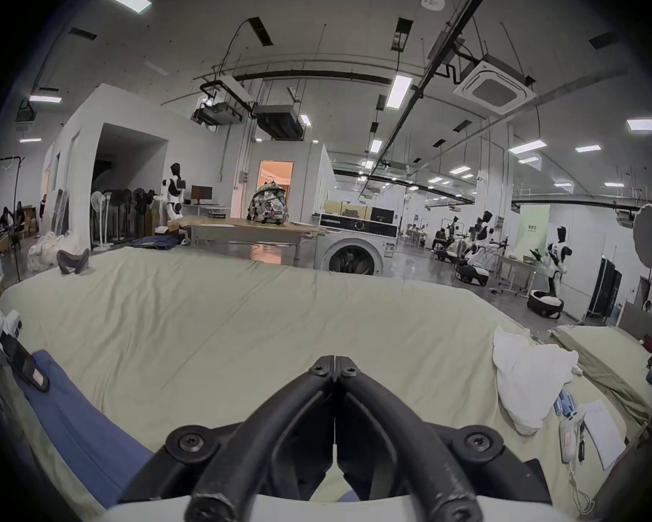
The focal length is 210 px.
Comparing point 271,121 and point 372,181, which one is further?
point 372,181

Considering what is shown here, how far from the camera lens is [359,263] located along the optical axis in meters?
1.598

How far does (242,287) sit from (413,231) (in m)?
7.616

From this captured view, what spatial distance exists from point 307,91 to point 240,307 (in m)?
7.754

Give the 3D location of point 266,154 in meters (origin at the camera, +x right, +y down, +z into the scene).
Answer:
(-1.966, -3.472, 6.084)

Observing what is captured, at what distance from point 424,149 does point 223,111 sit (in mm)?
7815

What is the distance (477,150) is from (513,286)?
4.867 m

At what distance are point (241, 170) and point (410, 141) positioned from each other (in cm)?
692.0

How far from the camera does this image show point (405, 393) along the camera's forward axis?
30.4 centimetres

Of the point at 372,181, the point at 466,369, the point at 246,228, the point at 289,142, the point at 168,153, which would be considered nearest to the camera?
the point at 466,369

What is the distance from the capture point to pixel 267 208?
1.340 meters

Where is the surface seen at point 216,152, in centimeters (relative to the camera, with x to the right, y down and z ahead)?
(-340.4, -336.4, 533.6)

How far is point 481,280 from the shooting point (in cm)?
343.6

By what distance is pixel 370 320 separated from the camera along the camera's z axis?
565 millimetres

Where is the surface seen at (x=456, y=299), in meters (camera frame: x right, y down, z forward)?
(0.592, 0.171, 0.811)

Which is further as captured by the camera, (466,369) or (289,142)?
(289,142)

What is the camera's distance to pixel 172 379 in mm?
254

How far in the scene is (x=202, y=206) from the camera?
15.754ft

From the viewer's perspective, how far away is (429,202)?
283.75 inches

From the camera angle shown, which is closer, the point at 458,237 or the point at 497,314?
the point at 497,314

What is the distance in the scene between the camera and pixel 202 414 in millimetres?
214

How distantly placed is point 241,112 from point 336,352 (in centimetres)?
703.2

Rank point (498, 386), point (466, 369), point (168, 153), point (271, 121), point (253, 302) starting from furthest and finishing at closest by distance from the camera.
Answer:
point (271, 121) > point (168, 153) > point (253, 302) > point (466, 369) > point (498, 386)
